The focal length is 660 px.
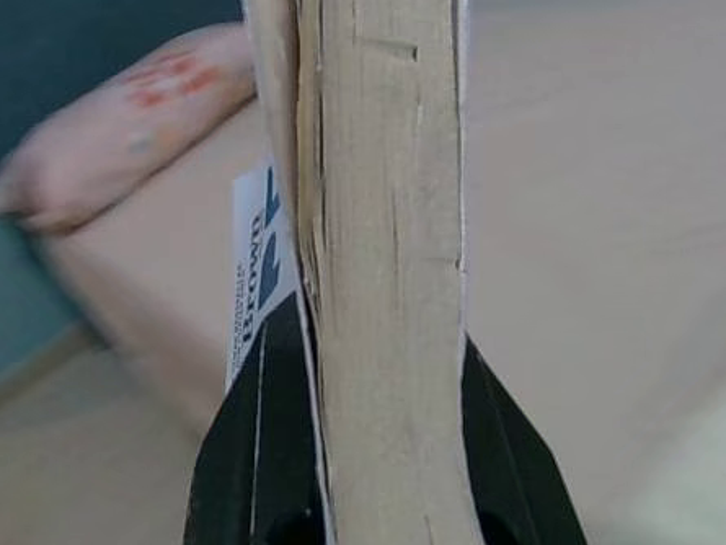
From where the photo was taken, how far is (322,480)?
0.220 feet

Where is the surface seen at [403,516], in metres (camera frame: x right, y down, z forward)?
(0.004, 0.023, 0.066)

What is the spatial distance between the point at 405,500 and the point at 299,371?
20 millimetres

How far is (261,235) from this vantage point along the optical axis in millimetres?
156

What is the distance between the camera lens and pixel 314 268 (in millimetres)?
72

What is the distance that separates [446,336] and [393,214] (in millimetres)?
14

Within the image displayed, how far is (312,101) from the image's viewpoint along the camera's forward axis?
7.4 centimetres

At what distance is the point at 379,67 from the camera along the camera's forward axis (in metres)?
0.07

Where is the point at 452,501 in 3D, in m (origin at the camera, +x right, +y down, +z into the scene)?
(0.009, 0.022, 0.067)

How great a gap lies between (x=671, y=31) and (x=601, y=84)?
0.441 feet

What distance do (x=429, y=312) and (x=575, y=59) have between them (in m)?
0.90

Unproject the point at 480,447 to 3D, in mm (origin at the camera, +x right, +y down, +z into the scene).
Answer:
(12, 18, 72)

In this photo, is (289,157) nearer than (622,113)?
Yes

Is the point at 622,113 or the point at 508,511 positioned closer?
the point at 508,511

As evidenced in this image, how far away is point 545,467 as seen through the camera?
0.07m

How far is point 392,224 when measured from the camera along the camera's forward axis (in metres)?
0.07

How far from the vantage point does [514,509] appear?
0.07 metres

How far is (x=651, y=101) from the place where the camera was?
79.0 centimetres

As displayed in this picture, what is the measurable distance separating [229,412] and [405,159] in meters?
0.04

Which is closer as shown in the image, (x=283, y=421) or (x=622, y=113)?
(x=283, y=421)
